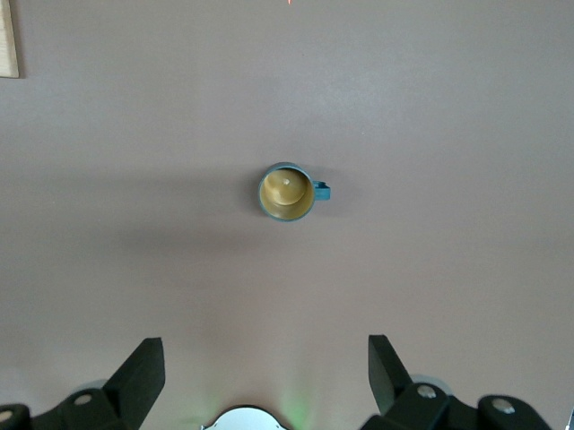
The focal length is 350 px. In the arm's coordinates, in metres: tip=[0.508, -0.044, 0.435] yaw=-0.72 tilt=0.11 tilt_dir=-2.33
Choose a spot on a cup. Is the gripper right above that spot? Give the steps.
Cup: at (287, 192)
Spot straight below the gripper: (280, 193)
Offset right in the picture ≈ 0.011 m
Offset up in the picture ≈ 0.003 m
Picture right, in the arm's axes = (cos(yaw), sin(yaw)) = (cos(-0.72), sin(-0.72)) = (0.752, -0.659)
Picture up, in the arm's axes = (-sin(yaw), cos(yaw)) = (0.659, 0.752)
Move = offset right · picture right + offset up · picture up = 0.011 · (0.752, -0.659) + 0.003 · (0.659, 0.752) = (0.010, -0.005) m
Goal = tip + move = (0.508, -0.044) + (0.010, -0.005) = (0.518, -0.049) m
Length of the move = √(0.010² + (-0.005)²) = 0.011 m
Lined up (within 0.02 m)? 0.011 < 0.02, so yes
